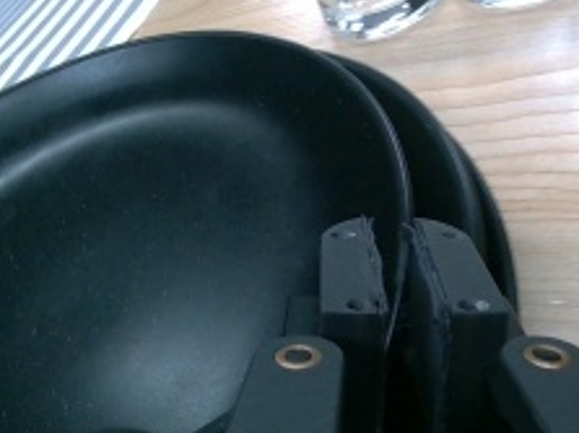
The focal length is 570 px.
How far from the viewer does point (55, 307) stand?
18.9cm

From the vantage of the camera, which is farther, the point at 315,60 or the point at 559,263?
the point at 315,60

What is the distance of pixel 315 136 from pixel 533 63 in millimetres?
92

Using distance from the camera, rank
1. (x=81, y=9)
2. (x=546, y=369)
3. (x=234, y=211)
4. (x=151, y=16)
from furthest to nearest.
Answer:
1. (x=81, y=9)
2. (x=151, y=16)
3. (x=234, y=211)
4. (x=546, y=369)

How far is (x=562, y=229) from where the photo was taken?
15.2 cm

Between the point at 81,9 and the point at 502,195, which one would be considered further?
the point at 81,9

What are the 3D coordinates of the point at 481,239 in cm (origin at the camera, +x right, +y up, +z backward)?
(3.5, -0.4, -10.0)

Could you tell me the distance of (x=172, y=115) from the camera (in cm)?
21.5

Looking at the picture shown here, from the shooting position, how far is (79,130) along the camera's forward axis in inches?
8.92

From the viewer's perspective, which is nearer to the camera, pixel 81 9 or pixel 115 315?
pixel 115 315

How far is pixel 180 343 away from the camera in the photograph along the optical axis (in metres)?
0.164

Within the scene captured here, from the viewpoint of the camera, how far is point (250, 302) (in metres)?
0.163

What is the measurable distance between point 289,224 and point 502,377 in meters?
0.108

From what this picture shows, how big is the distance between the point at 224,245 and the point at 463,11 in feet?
0.488

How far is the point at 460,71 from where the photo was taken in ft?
0.704

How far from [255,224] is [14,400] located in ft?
0.285

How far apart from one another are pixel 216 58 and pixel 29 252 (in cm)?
9.5

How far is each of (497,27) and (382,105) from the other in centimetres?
9.8

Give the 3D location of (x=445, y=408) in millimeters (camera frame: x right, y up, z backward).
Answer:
(21, -26, -74)

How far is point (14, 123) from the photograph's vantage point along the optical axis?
0.738 ft

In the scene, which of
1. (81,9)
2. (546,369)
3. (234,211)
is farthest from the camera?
(81,9)

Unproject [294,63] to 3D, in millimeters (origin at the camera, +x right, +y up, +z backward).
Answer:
(2, 48, -180)

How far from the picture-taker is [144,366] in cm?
16.3
